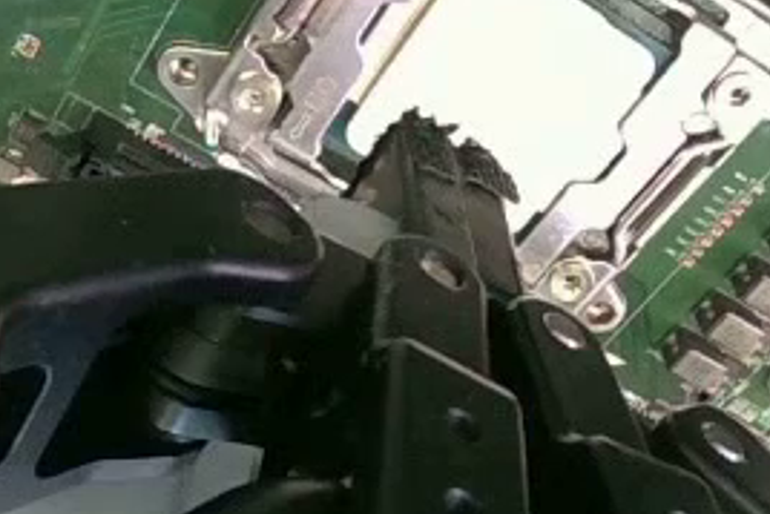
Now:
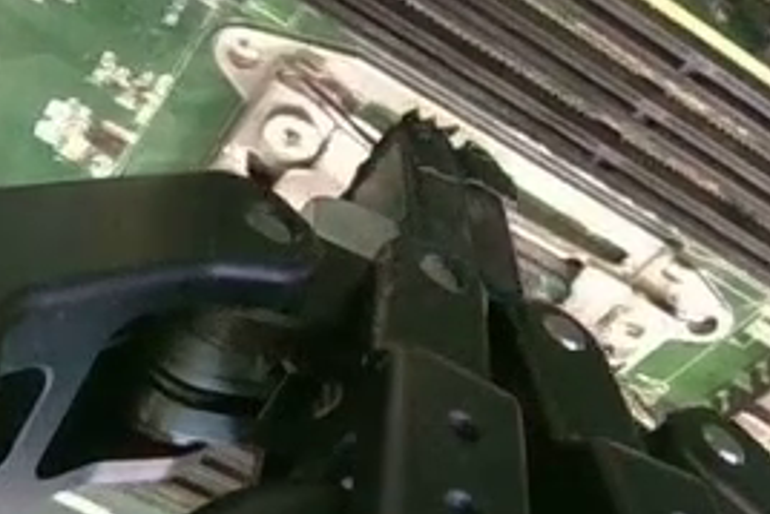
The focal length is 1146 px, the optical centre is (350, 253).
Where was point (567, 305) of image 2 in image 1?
[676, 66]
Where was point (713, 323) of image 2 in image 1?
out of view
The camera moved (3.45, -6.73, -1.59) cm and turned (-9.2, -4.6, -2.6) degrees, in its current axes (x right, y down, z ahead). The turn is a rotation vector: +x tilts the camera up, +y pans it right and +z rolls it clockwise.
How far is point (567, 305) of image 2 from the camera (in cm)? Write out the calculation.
Same point in image 1: (676, 66)
Lens distortion: small
Without the rotation = (676, 66) rotated by (9.2, 4.6, 2.6) degrees = (807, -119)
Shift in y = -119 - 305 = -424 px
Pixels from centre = -119 - 253 = -372 px
Depth = (focal length * move down - pixels from centre * move ahead) / shift = (1146 * (-6.73) - (-372) * (-1.59)) / (-424) = (-7712.58 - 591.48) / (-424) = -8304.06 / (-424) = 19.6 cm
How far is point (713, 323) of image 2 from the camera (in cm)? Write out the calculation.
Same point in image 1: out of view, so can't triangulate
Estimated depth ≈ 20.3 cm
